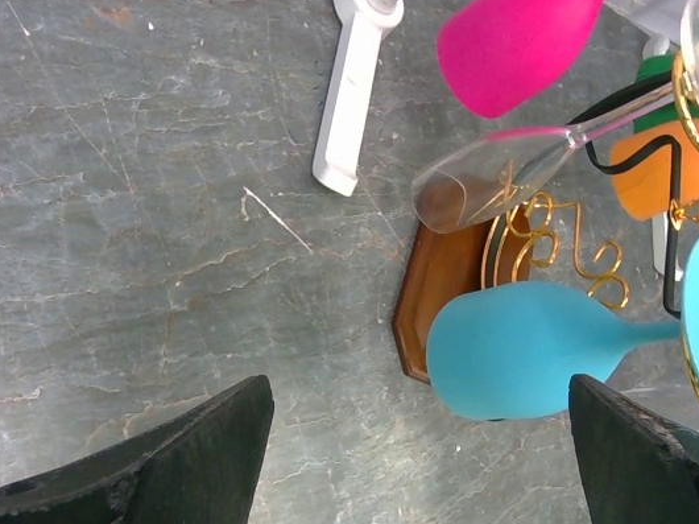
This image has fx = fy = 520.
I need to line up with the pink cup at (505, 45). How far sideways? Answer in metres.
Around 0.058 metres right.
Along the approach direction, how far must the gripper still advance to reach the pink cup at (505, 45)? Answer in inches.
Approx. 10.8 inches.
